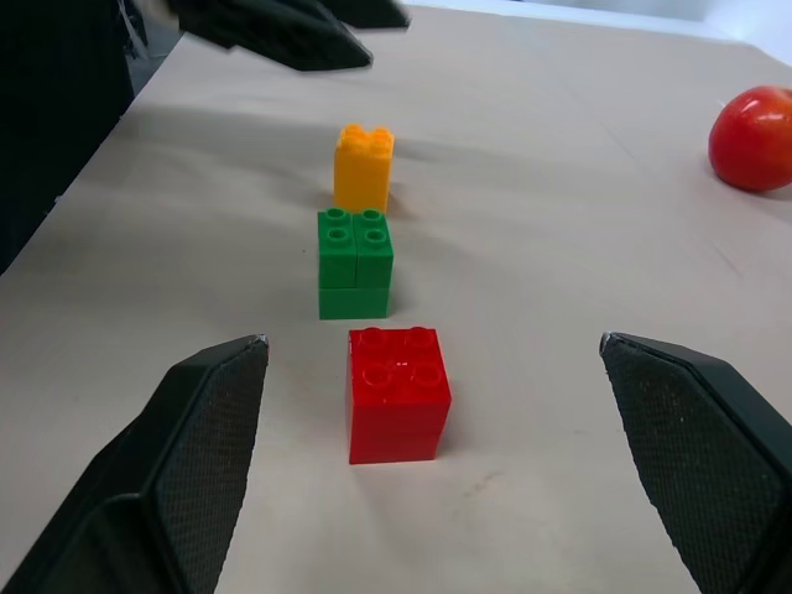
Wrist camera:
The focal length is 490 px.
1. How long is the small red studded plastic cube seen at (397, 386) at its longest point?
1.8 inches
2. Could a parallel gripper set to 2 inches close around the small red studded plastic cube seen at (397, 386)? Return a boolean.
True
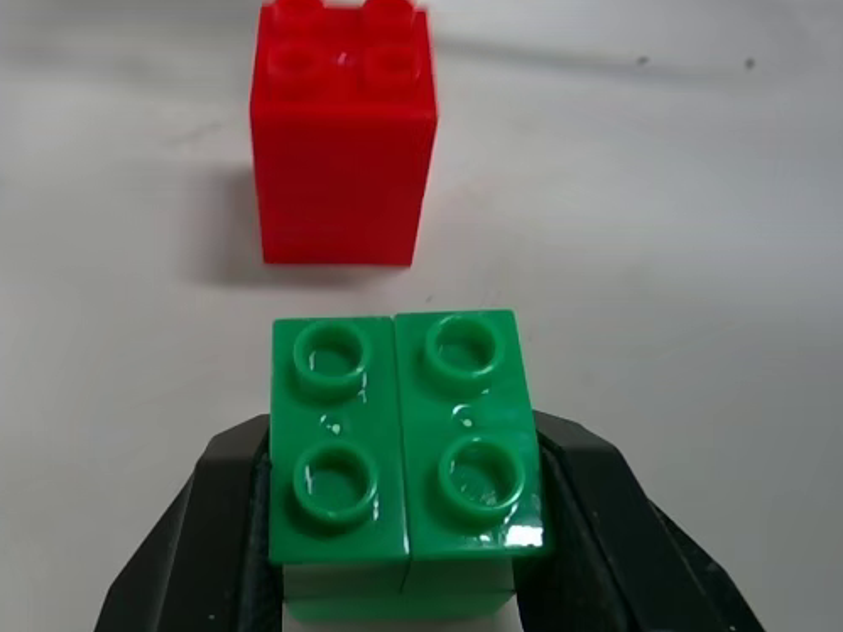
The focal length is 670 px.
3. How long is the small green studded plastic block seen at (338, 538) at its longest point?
1.3 inches
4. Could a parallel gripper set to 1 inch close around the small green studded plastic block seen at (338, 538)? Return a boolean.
True
